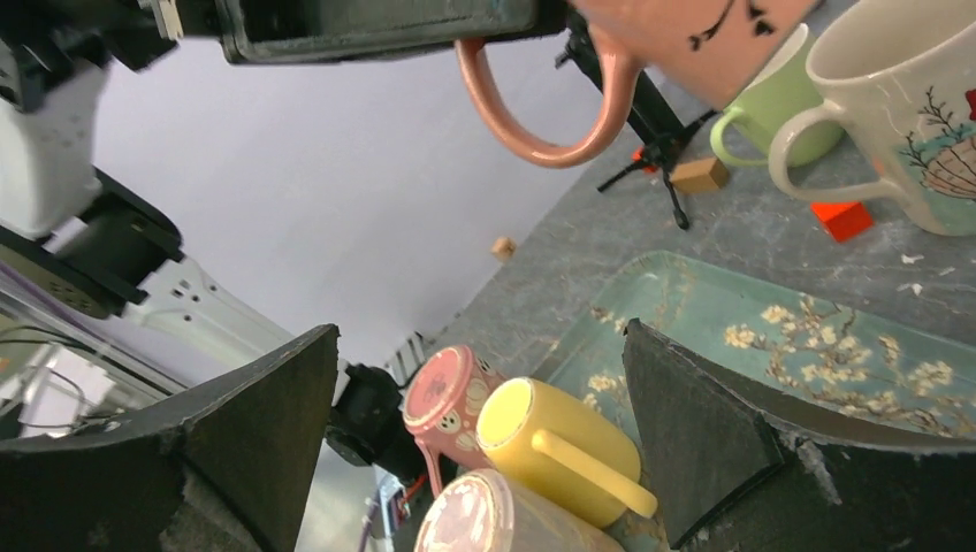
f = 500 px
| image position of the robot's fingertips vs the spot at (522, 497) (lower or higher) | Higher. |
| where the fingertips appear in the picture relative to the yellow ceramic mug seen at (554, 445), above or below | Above. |
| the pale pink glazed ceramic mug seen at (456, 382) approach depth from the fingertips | 10.3 cm. |
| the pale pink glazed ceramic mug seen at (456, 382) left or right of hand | Left. |
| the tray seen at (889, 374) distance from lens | 28.1 cm. |
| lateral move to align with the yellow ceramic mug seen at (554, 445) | Right: 4.5 cm. |
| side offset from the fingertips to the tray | Right: 23.2 cm. |
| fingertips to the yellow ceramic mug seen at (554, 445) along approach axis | 3.4 cm. |
